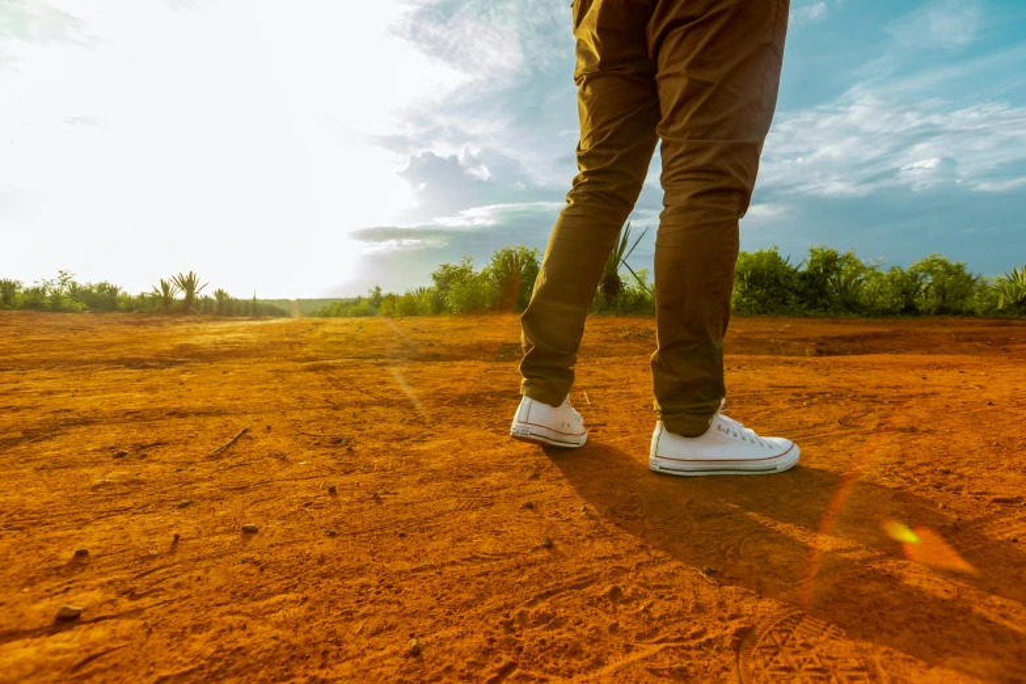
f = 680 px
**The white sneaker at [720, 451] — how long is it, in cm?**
Roughly 27.6 cm.

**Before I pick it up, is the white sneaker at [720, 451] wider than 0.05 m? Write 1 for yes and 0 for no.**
1

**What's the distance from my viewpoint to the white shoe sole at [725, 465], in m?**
Roughly 1.257 m.

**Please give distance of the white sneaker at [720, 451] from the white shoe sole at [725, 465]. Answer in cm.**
Roughly 2.8 cm.

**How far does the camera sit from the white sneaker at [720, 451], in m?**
Roughly 1.259 m.

